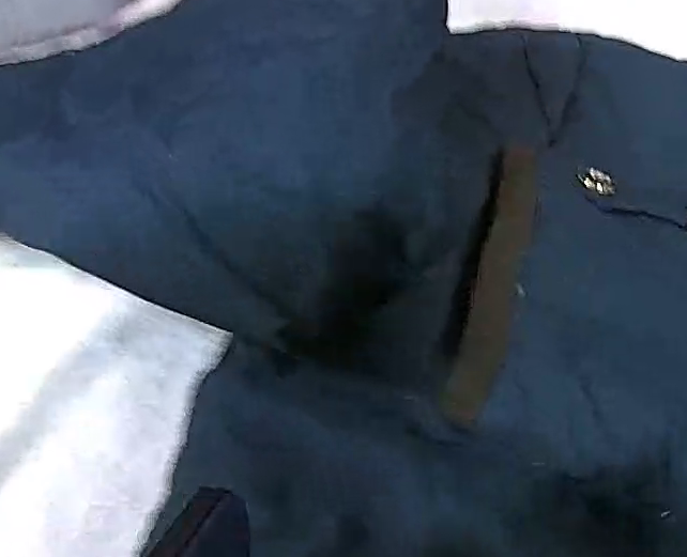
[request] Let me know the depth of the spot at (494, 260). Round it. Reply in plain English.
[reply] About 19 centimetres from the camera.
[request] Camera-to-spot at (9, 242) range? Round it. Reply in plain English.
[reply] The spot at (9, 242) sits about 25 centimetres away.
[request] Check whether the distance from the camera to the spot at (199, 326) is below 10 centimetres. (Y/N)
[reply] N
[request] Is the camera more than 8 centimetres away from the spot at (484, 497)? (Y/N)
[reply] Y
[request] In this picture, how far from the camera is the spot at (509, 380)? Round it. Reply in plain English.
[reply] The camera is 17 centimetres from the spot at (509, 380).
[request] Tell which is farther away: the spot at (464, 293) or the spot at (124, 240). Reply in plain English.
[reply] the spot at (464, 293)
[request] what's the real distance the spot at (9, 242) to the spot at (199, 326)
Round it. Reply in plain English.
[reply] Close to 10 centimetres.
